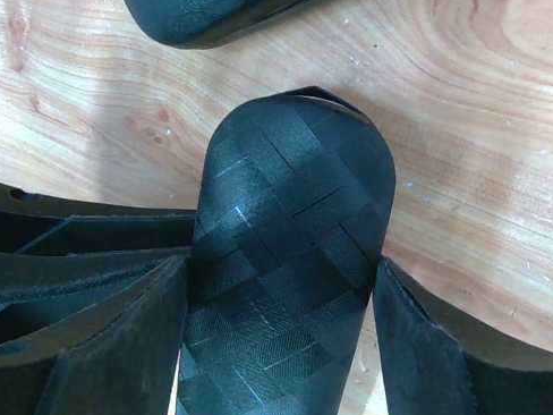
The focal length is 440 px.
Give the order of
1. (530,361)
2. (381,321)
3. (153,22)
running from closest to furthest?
(530,361) → (381,321) → (153,22)

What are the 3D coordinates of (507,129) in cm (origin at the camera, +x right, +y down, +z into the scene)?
(7.5, -2.5, 13.9)

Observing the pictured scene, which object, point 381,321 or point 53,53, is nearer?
point 381,321

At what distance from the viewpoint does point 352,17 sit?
0.498 feet

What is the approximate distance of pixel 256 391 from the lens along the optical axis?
0.467ft

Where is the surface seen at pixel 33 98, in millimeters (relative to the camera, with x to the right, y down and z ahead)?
(-121, -54, 225)

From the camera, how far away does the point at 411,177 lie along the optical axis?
15.6cm

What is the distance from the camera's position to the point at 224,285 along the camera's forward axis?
140 millimetres

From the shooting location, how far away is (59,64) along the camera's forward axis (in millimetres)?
212

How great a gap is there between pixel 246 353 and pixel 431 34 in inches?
4.72

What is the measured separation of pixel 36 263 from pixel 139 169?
82 millimetres

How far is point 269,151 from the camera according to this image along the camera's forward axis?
13.1 centimetres

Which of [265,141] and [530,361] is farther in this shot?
[265,141]

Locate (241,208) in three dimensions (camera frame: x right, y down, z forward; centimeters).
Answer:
(-1.0, 0.0, 13.4)

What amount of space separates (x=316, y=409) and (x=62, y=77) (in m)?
0.185

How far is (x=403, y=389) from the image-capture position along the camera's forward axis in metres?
0.103

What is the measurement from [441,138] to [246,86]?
0.077 meters

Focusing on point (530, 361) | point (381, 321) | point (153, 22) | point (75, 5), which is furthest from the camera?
point (75, 5)

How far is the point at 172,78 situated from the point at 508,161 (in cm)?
13.5

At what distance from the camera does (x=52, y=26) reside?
0.209 metres

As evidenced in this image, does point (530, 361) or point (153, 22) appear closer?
point (530, 361)

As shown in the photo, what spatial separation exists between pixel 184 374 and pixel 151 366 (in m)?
0.048

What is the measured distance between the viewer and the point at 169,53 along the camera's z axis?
186mm
